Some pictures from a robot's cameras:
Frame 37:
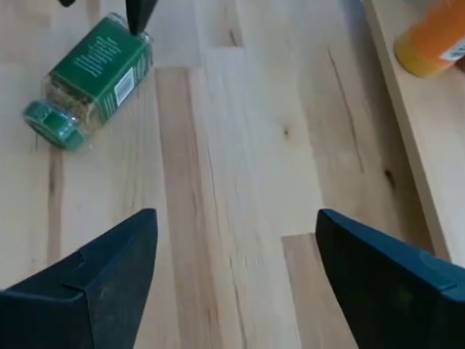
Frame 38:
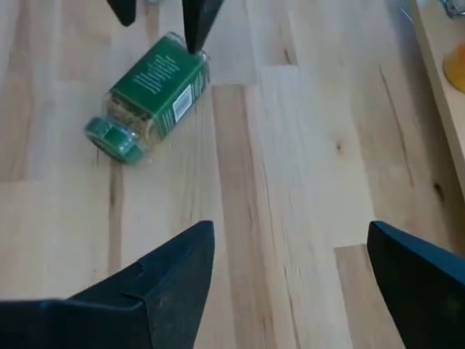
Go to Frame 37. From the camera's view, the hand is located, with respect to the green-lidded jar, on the right.
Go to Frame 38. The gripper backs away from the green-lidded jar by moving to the right.
